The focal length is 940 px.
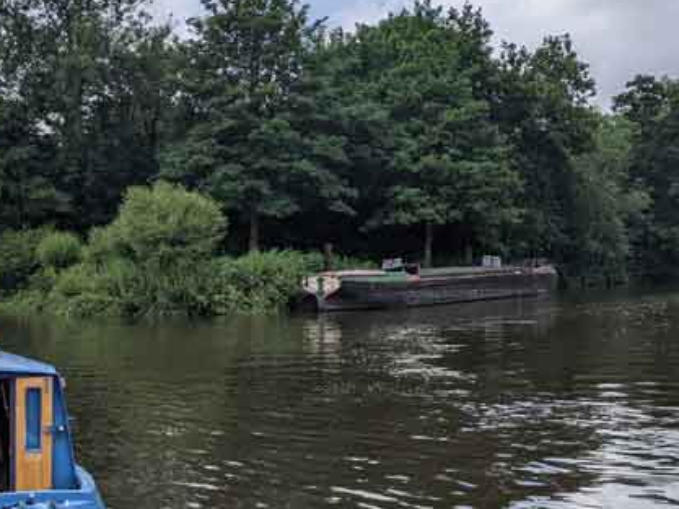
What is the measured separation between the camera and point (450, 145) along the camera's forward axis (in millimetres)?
57135

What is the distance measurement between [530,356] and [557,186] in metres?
43.8

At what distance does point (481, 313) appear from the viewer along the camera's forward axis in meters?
44.3

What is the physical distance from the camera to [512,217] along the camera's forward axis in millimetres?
57756

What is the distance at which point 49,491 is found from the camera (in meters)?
9.01

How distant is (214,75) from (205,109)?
1.92 m

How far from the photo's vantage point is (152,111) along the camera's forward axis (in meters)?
60.4

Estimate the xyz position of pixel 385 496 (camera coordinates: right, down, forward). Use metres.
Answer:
(0.61, 3.26, 12.69)

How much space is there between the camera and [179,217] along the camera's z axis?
149 ft

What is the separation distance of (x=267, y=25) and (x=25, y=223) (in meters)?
19.0

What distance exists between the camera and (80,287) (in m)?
46.2

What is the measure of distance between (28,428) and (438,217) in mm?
46961

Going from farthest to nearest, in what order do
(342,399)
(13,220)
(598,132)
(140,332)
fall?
1. (598,132)
2. (13,220)
3. (140,332)
4. (342,399)

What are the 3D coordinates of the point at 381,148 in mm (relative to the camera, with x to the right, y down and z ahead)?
(2540, -6377, 56811)

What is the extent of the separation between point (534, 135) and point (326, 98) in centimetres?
1879

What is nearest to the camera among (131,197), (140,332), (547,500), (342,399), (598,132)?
(547,500)

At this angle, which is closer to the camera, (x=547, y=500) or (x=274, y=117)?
(x=547, y=500)

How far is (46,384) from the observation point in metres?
9.85

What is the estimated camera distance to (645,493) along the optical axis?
41.9 feet

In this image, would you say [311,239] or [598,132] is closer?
[311,239]

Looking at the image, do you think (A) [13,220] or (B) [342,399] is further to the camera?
(A) [13,220]

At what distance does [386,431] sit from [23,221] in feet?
147

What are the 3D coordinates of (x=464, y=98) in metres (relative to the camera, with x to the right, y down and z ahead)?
(7.75, -9.68, 58.51)
